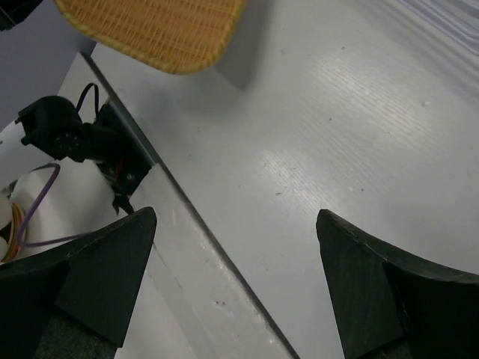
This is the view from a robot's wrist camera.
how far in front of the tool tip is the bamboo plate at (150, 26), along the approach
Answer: 288 mm
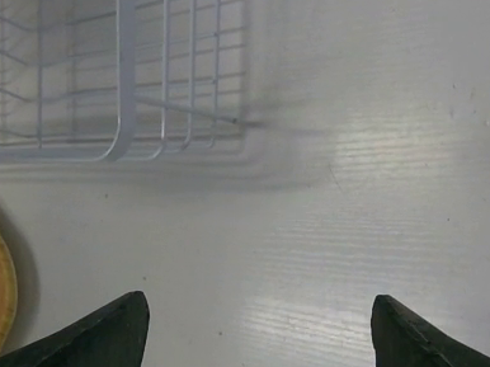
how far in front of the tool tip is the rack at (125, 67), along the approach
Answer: 147 mm
